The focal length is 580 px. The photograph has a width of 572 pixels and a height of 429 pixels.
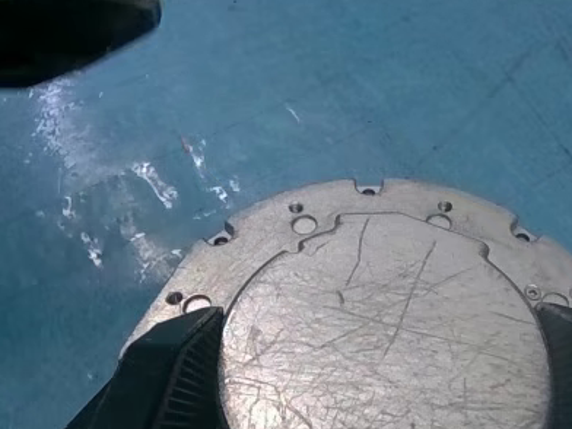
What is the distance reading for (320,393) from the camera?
0.289ft

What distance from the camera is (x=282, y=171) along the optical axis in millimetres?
179

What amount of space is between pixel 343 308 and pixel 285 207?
0.103 ft

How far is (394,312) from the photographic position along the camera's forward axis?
0.10 meters

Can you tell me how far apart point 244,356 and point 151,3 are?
0.211 ft

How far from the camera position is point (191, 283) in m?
0.11

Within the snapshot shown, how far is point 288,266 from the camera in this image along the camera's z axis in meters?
0.11

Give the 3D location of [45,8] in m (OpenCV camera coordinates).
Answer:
(-0.038, -0.032, 0.096)

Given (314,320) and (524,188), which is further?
(524,188)

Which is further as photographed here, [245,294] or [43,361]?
[43,361]

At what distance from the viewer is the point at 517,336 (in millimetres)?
93

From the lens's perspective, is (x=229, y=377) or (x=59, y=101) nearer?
(x=229, y=377)

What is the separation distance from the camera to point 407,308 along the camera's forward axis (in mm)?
97

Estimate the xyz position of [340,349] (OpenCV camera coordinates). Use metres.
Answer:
(0.009, 0.022, 0.093)

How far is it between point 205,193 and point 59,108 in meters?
0.06

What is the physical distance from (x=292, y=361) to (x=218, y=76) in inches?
5.31

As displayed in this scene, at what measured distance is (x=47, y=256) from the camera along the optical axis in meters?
0.16

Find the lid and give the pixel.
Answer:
(383, 365)
